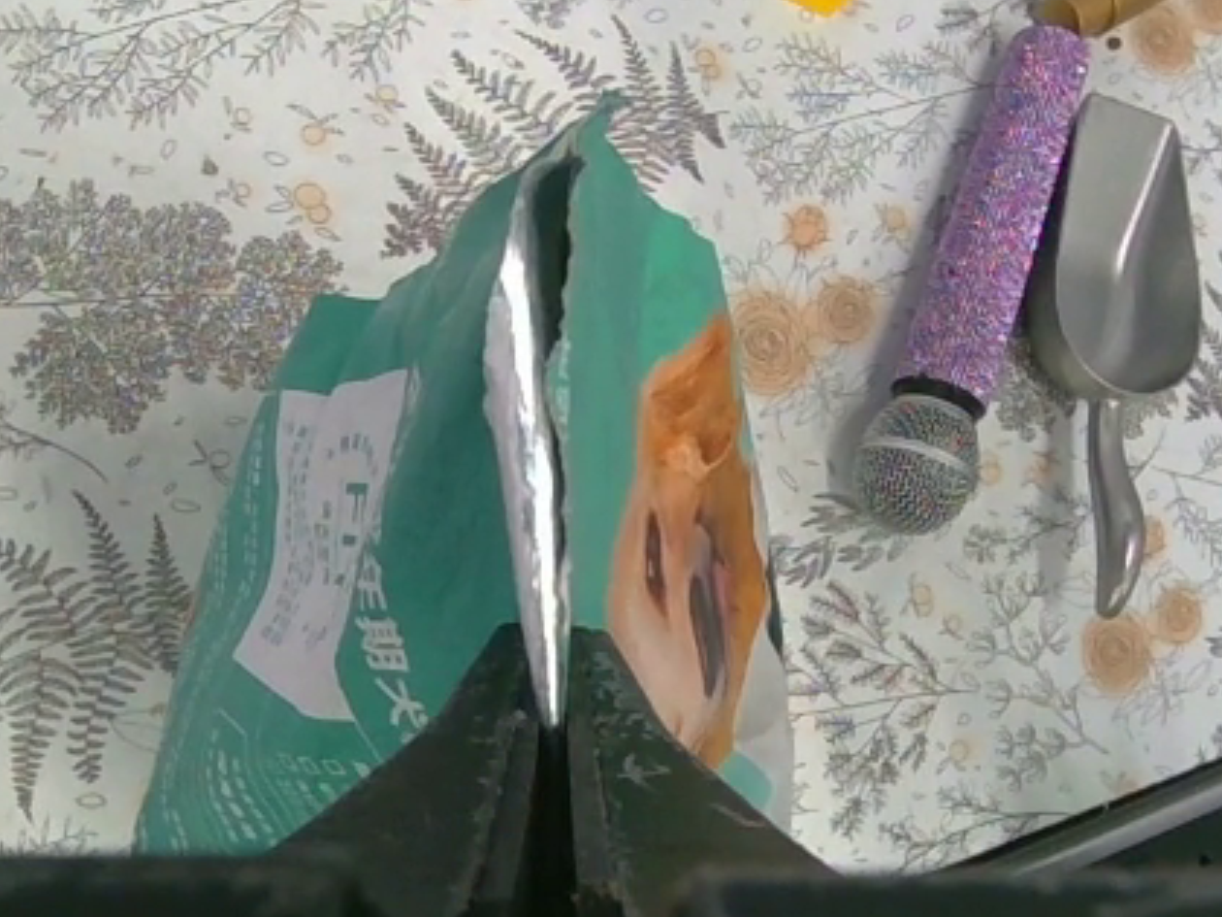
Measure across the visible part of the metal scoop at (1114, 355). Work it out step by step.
Physical size ≈ 23.4 cm
Edges: (1114, 100), (1114, 615)
Size in pixels = 615 - 100 = 515 px
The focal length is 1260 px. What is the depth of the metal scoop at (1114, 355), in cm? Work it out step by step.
Distance from the camera = focal length · physical size / size in pixels = 1260 · 23.4 / 515 = 57.3 cm
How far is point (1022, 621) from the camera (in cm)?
56.0
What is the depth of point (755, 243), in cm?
53.2
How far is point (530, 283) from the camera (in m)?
0.138
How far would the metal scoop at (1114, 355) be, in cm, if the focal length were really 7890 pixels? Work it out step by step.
Distance from the camera = focal length · physical size / size in pixels = 7890 · 23.4 / 515 = 358.5 cm
